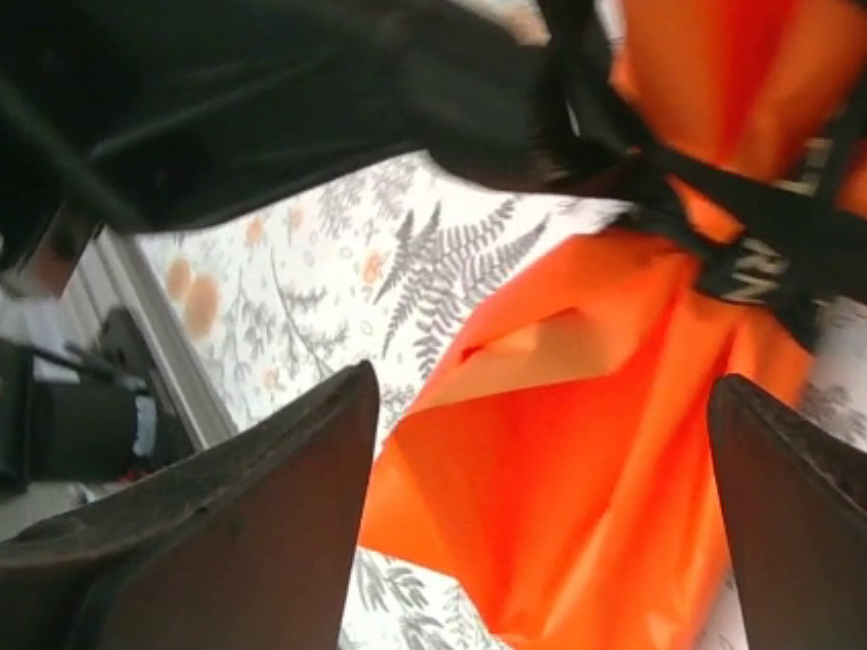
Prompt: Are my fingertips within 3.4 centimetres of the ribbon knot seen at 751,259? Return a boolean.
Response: False

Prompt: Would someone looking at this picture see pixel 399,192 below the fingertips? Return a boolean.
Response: False

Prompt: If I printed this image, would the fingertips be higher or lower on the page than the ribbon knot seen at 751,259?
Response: Lower

